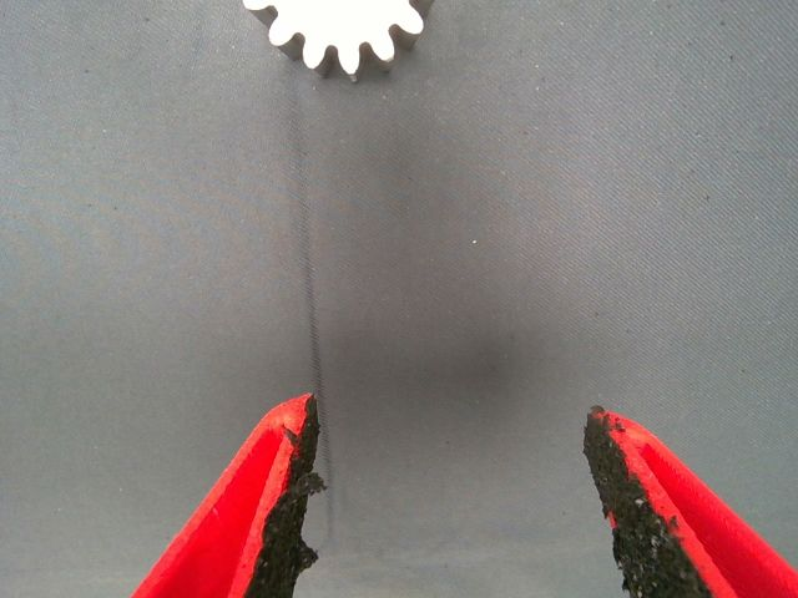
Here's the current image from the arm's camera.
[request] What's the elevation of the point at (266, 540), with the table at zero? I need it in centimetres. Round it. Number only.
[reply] 12
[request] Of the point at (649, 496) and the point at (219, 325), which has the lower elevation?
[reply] point at (219, 325)
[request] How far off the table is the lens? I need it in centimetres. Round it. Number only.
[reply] 17
